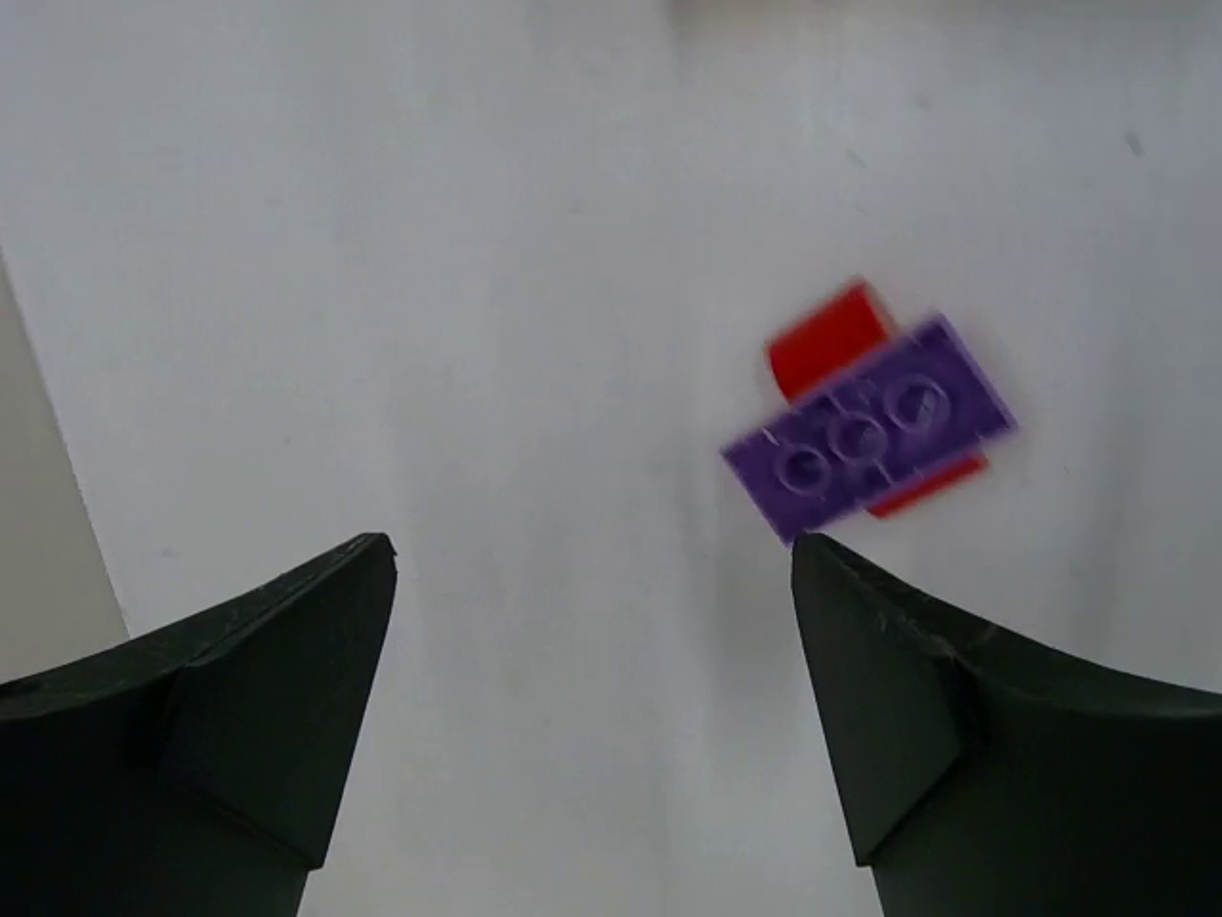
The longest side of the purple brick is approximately 61 millimeters.
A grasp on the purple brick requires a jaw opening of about 31 millimeters.
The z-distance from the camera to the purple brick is 171 millimeters.
